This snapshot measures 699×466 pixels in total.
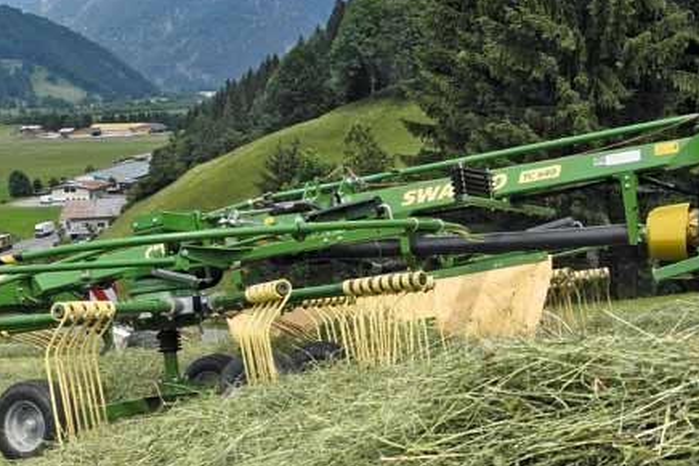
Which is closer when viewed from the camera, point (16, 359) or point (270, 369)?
point (270, 369)

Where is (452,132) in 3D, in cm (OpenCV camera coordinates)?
(232, -226, 2364)

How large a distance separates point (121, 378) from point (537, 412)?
517 cm

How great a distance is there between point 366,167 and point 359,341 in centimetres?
2385

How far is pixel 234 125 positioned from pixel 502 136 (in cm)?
5884

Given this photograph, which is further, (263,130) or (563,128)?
(263,130)

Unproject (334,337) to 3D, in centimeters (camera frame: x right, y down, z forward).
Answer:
(-10, 70, 693)

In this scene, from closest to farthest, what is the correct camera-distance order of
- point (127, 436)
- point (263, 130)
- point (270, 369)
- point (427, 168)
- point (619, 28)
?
1. point (127, 436)
2. point (270, 369)
3. point (427, 168)
4. point (619, 28)
5. point (263, 130)

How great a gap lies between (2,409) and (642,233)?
411 centimetres

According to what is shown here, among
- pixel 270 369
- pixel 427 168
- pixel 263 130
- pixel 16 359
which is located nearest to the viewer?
pixel 270 369

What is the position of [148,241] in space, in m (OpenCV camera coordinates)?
(-1.20, 0.05, 6.22)

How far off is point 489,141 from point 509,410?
1842cm

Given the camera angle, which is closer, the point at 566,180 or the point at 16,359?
the point at 566,180

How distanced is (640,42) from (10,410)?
16.2 m

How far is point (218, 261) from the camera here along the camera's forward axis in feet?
23.2

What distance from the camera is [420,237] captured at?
710 centimetres

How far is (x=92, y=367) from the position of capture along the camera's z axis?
6555 mm

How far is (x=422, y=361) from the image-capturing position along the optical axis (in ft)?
17.7

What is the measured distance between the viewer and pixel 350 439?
11.8 feet

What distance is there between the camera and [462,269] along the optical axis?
272 inches

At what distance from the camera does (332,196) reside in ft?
27.1

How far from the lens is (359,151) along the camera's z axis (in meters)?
32.2

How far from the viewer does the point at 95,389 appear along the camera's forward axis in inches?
257
